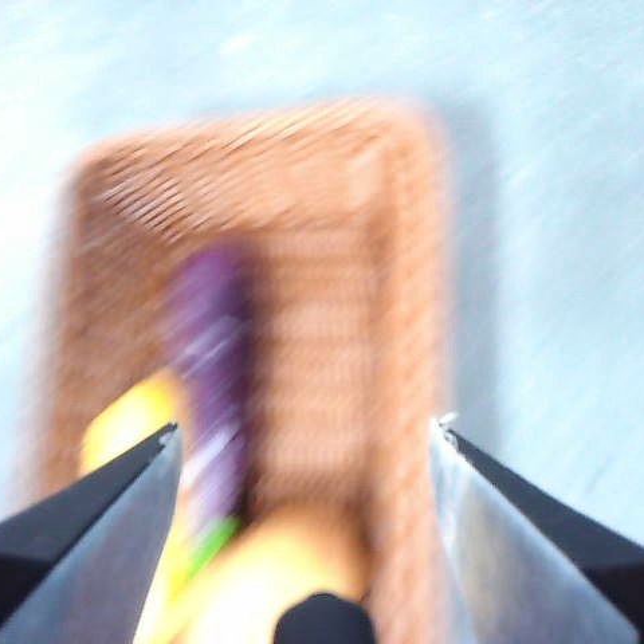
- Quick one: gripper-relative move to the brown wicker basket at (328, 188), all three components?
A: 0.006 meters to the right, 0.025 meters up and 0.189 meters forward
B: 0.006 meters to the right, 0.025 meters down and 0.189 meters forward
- A
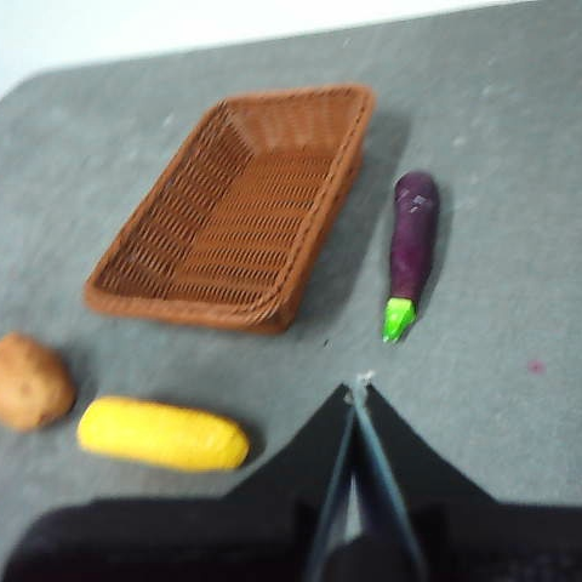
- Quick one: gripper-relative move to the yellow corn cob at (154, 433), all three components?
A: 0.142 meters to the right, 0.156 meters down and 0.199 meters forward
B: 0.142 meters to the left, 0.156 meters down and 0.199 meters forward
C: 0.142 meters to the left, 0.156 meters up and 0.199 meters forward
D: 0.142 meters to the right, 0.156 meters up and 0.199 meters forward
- B
